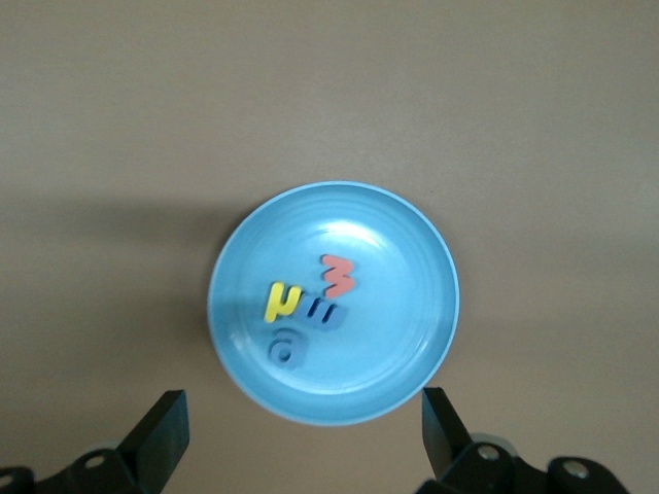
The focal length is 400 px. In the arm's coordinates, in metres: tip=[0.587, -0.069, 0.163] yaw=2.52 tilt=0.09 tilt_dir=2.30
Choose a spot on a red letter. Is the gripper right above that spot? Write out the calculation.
Red letter: pixel (339, 273)
Going straight down, the gripper lands at: (299, 297)
Error right in the image ≈ 0.033 m
Error up in the image ≈ 0.017 m
Image right, in the arm's axes = (cos(yaw), sin(yaw)) = (cos(2.52), sin(2.52)) = (-0.813, 0.582)
Image up, in the arm's axes = (-sin(yaw), cos(yaw)) = (-0.582, -0.813)
Move = error right * image right + error up * image up = 0.033 * (-0.813, 0.582) + 0.017 * (-0.582, -0.813) = (-0.037, 0.005) m
Goal = tip + move = (0.587, -0.069) + (-0.037, 0.005) = (0.550, -0.064) m
Distance to move = sqrt((-0.037)^2 + 0.005^2) = 0.037 m
Lined up (within 0.02 m)? 0.037 >= 0.02, so no
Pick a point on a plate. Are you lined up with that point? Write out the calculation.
Plate: pixel (396, 340)
Going straight down, the gripper lands at: (299, 297)
Error right in the image ≈ 0.080 m
Error up in the image ≈ -0.042 m
Image right, in the arm's axes = (cos(yaw), sin(yaw)) = (cos(2.52), sin(2.52)) = (-0.813, 0.582)
Image up, in the arm's axes = (-sin(yaw), cos(yaw)) = (-0.582, -0.813)
Move = error right * image right + error up * image up = 0.080 * (-0.813, 0.582) + (-0.042) * (-0.582, -0.813) = (-0.041, 0.081) m
Goal = tip + move = (0.587, -0.069) + (-0.041, 0.081) = (0.546, 0.012) m
Distance to move = sqrt((-0.041)^2 + 0.081^2) = 0.091 m
Lined up (within 0.02 m)? 0.091 >= 0.02, so no
